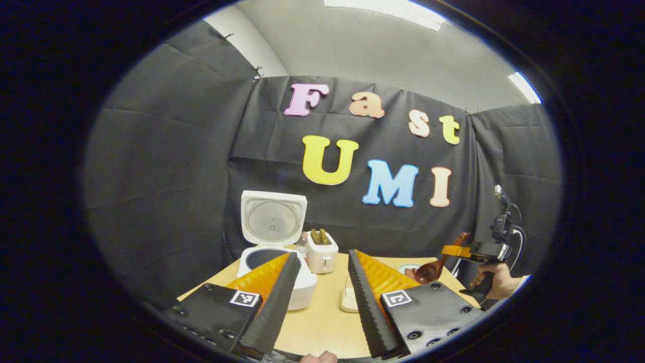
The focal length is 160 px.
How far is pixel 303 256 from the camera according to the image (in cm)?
69.4

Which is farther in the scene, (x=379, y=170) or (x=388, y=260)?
(x=379, y=170)

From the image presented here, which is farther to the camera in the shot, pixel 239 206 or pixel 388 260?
pixel 239 206

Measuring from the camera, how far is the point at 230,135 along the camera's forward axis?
947 millimetres

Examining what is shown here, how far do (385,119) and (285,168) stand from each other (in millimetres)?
790

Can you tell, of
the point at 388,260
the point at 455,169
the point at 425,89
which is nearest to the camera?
the point at 388,260

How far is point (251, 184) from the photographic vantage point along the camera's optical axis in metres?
1.014

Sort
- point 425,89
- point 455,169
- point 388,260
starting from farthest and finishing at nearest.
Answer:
point 425,89 > point 455,169 > point 388,260

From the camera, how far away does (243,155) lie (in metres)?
1.012

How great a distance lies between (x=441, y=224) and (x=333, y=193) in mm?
922

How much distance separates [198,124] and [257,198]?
25.96 inches

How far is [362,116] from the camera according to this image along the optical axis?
1.006 meters

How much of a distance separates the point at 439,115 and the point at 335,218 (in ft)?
4.163

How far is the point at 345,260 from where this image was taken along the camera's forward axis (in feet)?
2.698

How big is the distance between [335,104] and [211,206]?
1.156 m

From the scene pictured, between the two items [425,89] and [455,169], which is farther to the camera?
[425,89]

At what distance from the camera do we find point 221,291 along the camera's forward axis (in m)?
0.059

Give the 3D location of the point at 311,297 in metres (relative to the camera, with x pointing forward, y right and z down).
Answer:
(0.404, -0.040, 0.415)

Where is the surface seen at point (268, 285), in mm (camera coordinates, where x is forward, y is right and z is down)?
(83, -36, 76)

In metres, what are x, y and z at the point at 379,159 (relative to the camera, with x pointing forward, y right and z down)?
(1.000, 0.369, -0.189)

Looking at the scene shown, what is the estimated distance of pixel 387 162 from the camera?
99.7 cm

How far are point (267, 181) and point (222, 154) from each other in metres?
0.386

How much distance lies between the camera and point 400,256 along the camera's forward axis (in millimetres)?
1029
